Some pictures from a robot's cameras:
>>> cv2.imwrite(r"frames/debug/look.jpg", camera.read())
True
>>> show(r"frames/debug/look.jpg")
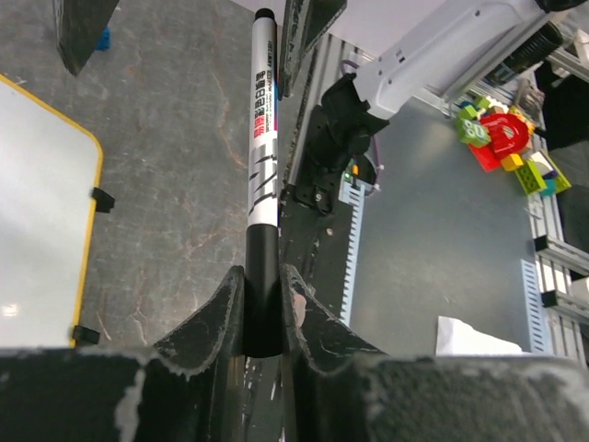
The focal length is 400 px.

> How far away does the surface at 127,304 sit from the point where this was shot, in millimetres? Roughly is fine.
About 434 mm.
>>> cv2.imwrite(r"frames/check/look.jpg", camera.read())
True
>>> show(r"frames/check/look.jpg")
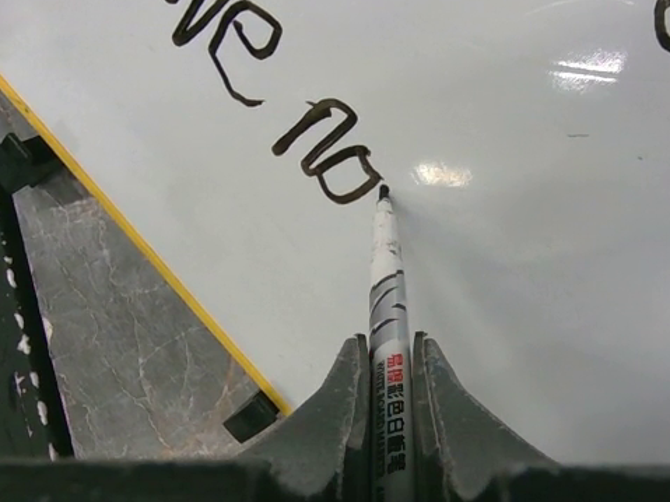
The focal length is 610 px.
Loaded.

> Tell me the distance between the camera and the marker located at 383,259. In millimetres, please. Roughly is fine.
It's about 149 mm away.
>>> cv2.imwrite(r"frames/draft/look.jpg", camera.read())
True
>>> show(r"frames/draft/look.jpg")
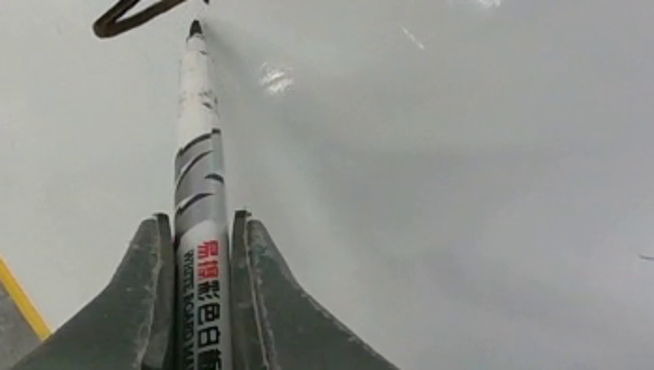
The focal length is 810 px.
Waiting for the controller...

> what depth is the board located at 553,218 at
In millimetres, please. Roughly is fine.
173 mm or so.
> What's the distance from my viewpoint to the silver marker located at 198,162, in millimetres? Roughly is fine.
154 mm or so.
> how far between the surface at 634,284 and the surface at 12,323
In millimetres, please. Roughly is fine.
About 208 mm apart.
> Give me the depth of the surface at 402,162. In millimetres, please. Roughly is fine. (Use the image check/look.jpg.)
About 185 mm.
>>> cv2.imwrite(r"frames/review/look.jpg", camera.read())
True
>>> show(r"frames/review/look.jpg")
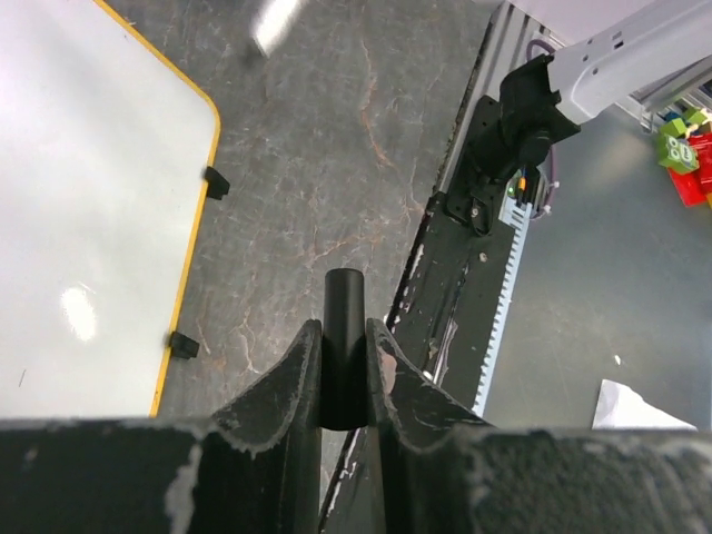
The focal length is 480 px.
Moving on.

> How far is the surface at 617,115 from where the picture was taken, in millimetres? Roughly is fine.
It's roughly 761 mm from the lens.
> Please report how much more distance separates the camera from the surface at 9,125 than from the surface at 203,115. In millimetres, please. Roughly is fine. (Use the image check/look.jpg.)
Approximately 95 mm.
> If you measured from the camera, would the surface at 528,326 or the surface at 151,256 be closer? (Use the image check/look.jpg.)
The surface at 528,326, by the look of it.
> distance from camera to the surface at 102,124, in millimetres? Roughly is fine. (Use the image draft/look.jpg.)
216 mm from the camera.
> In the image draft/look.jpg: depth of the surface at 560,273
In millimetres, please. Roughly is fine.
The surface at 560,273 sits about 177 mm away.
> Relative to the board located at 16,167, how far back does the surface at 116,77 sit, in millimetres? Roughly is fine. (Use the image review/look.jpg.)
The surface at 116,77 is 71 mm farther back.
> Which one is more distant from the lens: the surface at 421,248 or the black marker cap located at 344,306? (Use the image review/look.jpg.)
The surface at 421,248 is further.
